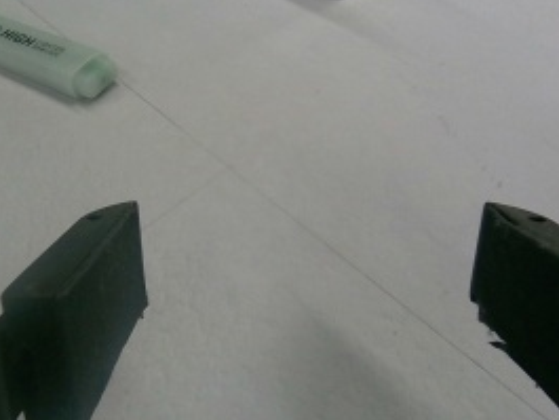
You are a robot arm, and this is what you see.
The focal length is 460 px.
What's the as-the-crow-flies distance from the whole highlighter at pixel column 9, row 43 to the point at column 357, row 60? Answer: 0.165 m
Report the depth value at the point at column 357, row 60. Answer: 0.230 m
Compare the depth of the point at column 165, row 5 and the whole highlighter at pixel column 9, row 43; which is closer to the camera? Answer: The whole highlighter at pixel column 9, row 43
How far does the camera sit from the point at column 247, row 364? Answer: 0.141 m
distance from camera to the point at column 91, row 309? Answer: 0.073 m
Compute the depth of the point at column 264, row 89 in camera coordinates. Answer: 0.214 m
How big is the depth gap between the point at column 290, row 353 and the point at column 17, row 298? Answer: 0.080 m
